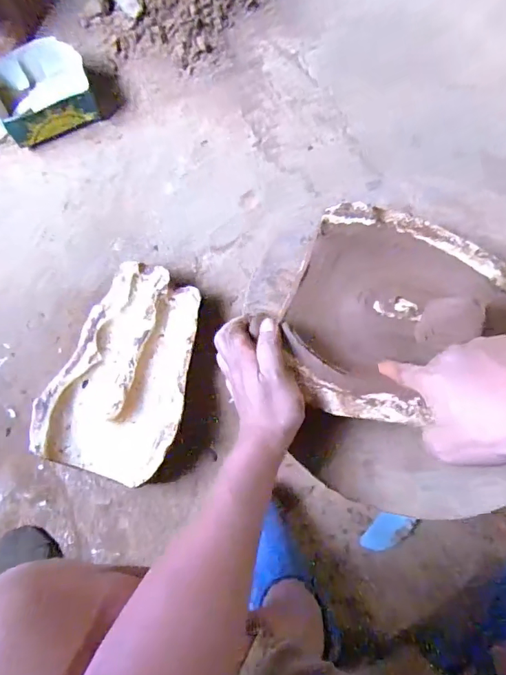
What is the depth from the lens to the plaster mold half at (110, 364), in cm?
75.3
